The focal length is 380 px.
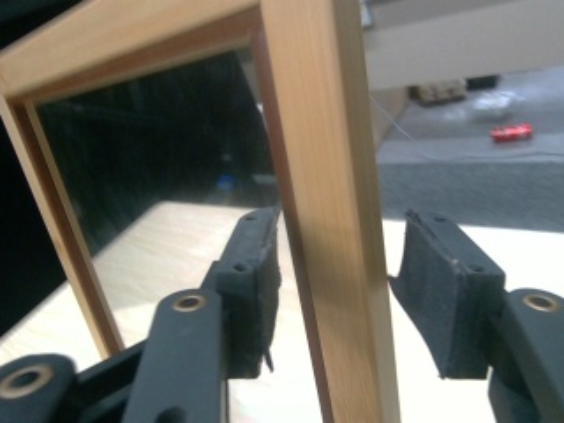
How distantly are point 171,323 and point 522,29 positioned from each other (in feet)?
5.022

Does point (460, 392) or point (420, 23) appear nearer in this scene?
point (460, 392)

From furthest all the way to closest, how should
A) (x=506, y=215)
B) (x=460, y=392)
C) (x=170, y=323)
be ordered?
(x=506, y=215) > (x=460, y=392) > (x=170, y=323)

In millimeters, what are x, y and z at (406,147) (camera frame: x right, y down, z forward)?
(591, -306, 1786)

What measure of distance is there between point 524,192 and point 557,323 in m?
1.449

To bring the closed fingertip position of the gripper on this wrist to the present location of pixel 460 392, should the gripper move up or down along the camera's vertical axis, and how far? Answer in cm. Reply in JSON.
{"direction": "down", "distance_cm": 12.0}

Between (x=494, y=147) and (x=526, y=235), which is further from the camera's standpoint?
(x=494, y=147)

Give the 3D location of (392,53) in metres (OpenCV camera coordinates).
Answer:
(0.433, -0.620, 1.475)

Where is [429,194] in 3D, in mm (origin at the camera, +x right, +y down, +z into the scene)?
(575, -66, 1461)

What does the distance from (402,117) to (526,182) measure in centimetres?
85.4

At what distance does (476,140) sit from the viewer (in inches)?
63.55

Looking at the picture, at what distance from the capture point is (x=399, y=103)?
1993mm

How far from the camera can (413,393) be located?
0.272 metres

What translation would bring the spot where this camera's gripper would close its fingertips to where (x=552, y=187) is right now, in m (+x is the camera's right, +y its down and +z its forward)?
(0.901, -0.088, 1.124)

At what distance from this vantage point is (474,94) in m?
1.921

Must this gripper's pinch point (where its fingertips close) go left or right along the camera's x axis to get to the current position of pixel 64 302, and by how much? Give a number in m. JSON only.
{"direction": "left", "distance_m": 0.324}

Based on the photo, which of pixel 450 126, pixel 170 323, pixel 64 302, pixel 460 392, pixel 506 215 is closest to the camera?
pixel 170 323

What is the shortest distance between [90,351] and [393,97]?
1.845 meters

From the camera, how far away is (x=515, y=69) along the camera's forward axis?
4.243 ft

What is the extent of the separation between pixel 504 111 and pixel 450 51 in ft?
1.781

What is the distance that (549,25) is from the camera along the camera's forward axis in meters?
1.165

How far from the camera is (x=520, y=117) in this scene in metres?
1.617

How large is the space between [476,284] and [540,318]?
11 mm

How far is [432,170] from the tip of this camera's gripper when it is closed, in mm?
1590

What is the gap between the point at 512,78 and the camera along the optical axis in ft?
6.275

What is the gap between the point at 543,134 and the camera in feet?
4.814

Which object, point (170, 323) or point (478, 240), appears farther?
point (478, 240)
